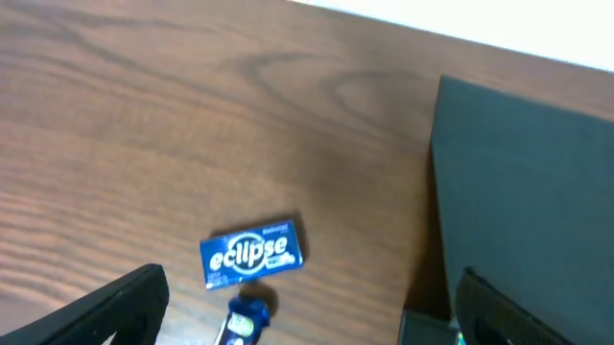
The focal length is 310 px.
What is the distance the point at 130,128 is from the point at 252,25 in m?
0.17

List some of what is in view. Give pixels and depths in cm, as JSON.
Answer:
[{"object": "blue Eclipse packet", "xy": [251, 254], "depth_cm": 24.5}, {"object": "blue bar", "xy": [244, 321], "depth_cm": 22.9}]

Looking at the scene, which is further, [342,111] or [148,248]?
[342,111]

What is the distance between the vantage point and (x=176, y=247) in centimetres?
26.3

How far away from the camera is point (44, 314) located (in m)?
0.24

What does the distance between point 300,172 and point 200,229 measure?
102 mm

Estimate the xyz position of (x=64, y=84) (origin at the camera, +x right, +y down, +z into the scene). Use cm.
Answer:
(-23.7, -8.6, 29.8)

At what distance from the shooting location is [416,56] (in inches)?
13.35

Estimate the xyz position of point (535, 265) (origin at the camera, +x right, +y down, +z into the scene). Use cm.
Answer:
(16.8, 6.9, 22.9)

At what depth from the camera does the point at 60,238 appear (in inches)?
10.17

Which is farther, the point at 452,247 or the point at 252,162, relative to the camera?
the point at 252,162

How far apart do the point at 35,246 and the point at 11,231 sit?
0.03 m

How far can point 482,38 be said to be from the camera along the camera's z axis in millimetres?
350

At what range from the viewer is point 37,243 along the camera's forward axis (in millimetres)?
256

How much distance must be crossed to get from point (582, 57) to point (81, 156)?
1.754ft

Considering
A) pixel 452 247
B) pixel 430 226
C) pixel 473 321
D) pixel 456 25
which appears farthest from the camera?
pixel 456 25

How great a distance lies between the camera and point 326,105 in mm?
313

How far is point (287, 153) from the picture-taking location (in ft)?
0.97
